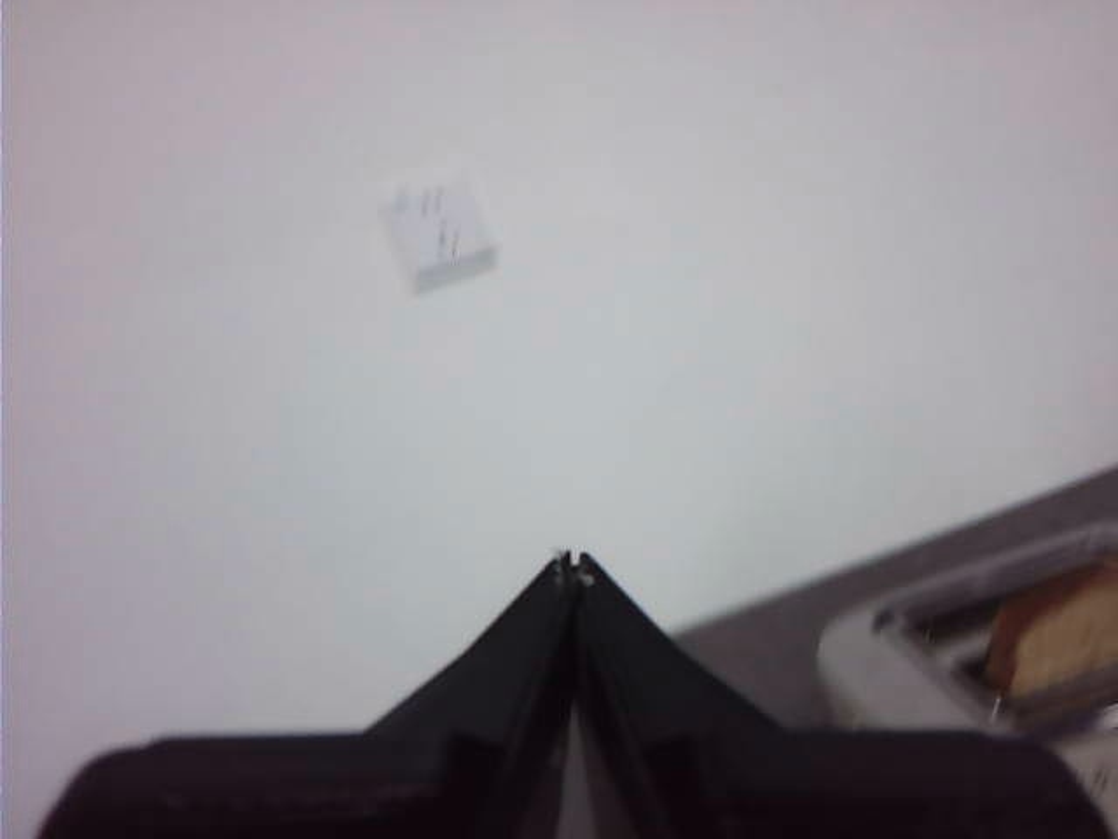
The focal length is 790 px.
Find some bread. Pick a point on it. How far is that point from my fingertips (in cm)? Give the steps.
Where the fingertips would meet: at (571, 580), depth ≈ 13.3 cm
Bread: at (1054, 633), depth ≈ 39.3 cm
Ahead = object depth - fingertip depth = 39.3 - 13.3 = 26.0 cm
Right of the fingertips ≈ 23.8 cm
Down from the fingertips ≈ 7.8 cm
Distance = √(ahead² + right² + down²) = √(26.0² + 23.8² + 7.8²) = 36.1 cm
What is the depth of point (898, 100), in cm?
82.5
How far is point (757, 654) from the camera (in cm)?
82.1
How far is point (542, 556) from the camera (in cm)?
84.4
